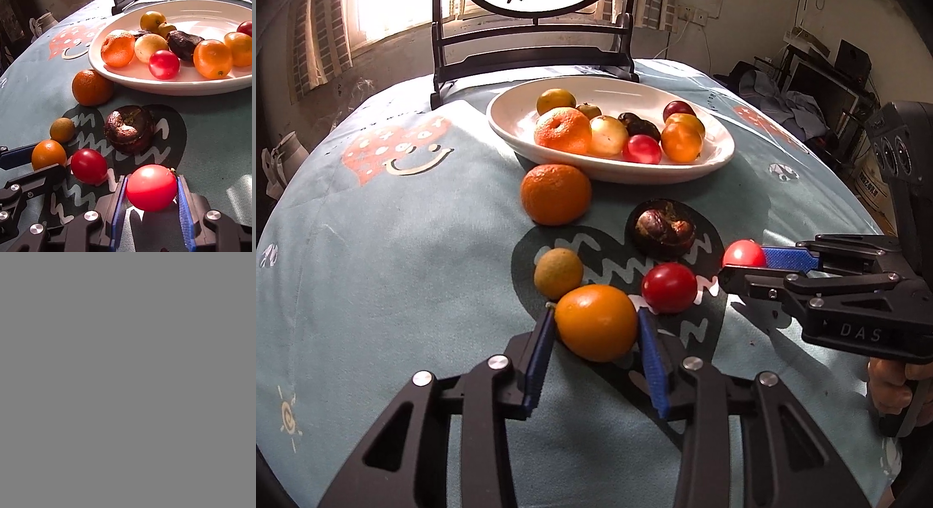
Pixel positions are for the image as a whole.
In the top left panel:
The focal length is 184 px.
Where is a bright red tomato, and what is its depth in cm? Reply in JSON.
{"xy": [152, 192], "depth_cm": 10.3}
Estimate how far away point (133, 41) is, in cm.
18.4
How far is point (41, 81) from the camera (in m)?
0.266
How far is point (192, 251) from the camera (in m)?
0.063
